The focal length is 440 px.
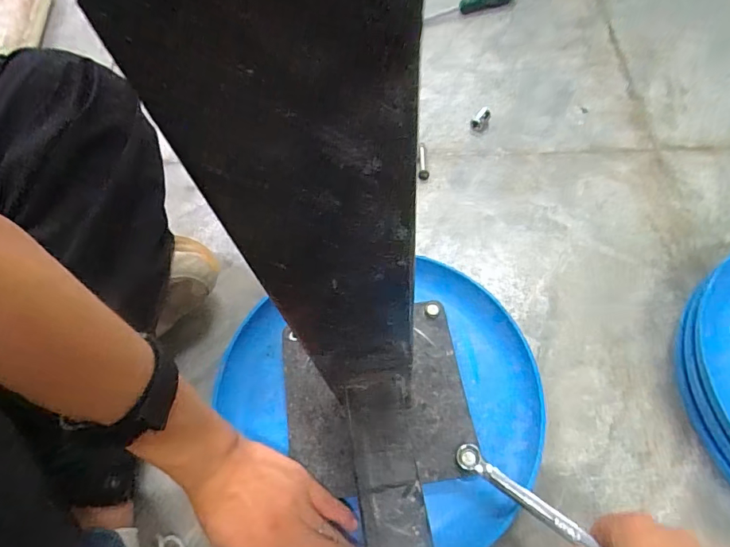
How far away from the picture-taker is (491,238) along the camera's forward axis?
0.52 meters

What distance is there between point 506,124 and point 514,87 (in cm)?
8.1

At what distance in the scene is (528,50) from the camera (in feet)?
2.22

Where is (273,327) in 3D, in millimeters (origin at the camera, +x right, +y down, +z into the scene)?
(-94, 55, 456)

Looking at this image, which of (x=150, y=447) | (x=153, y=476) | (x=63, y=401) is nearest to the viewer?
(x=63, y=401)

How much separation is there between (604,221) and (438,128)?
245 mm

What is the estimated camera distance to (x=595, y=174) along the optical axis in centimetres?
54.8

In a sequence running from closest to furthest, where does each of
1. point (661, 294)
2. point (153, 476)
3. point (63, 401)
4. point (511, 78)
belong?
1. point (63, 401)
2. point (153, 476)
3. point (661, 294)
4. point (511, 78)

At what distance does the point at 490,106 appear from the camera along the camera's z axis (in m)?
0.62

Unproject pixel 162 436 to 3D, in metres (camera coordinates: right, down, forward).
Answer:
(-0.133, 0.107, 0.291)

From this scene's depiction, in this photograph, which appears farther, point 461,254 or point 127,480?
point 461,254

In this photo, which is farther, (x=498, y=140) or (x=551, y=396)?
(x=498, y=140)

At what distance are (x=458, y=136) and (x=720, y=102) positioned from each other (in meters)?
0.35

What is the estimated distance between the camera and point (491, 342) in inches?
17.28

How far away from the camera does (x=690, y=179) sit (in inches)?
21.11

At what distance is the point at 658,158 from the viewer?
55.3cm

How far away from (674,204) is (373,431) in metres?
0.46

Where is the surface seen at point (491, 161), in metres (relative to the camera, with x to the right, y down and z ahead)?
(0.163, -0.145, 0.574)

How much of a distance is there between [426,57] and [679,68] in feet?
1.17

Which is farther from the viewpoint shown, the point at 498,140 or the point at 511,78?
the point at 511,78

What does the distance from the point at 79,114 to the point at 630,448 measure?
1.834 ft

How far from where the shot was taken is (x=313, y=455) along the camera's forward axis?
388 mm

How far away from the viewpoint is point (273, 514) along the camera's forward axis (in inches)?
13.28
